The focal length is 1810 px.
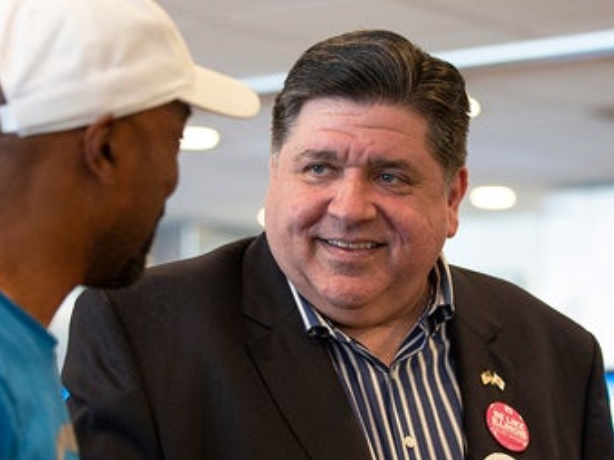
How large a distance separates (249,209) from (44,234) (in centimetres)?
992

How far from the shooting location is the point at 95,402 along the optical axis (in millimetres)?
2122

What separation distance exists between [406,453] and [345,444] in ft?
0.35

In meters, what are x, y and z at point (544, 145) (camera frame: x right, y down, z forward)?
(1.16, -0.41, 8.87)

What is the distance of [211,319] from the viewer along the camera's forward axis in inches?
88.8

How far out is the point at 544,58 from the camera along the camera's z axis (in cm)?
669

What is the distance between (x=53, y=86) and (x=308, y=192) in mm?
856

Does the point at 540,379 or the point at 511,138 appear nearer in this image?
the point at 540,379

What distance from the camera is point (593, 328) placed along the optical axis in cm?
1025

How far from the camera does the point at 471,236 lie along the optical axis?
12.3m

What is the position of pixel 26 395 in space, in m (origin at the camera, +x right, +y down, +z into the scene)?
(-0.22, 0.13, 1.44)

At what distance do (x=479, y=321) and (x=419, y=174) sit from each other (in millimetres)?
235

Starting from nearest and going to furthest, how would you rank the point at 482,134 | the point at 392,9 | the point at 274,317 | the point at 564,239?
the point at 274,317 → the point at 392,9 → the point at 482,134 → the point at 564,239

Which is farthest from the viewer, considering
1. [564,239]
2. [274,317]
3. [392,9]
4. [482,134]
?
[564,239]

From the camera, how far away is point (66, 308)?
13.1m

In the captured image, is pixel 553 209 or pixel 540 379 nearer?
pixel 540 379

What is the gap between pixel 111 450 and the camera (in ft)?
6.91

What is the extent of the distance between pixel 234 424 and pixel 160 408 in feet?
0.30

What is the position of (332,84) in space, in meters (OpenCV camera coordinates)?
(0.03, -0.19, 2.33)

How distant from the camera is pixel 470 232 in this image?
12.3m

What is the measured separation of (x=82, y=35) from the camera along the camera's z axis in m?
1.49

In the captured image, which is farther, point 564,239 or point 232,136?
point 564,239

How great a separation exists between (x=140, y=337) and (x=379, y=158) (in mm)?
382
